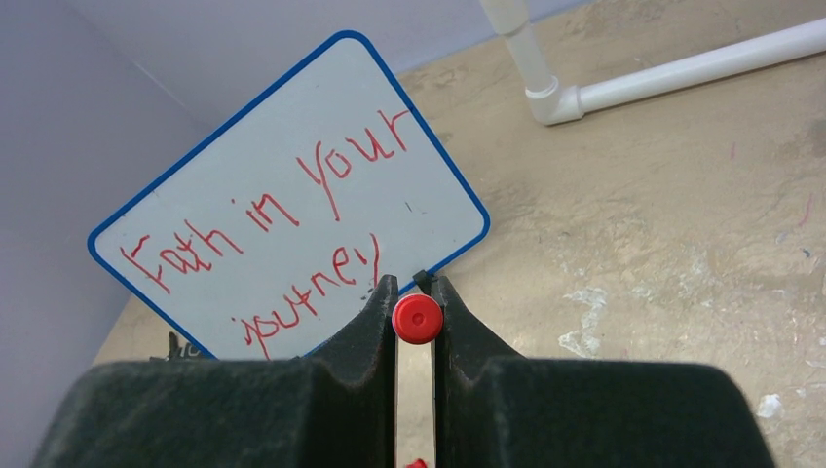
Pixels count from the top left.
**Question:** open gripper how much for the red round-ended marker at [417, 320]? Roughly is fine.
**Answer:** 1 centimetre.

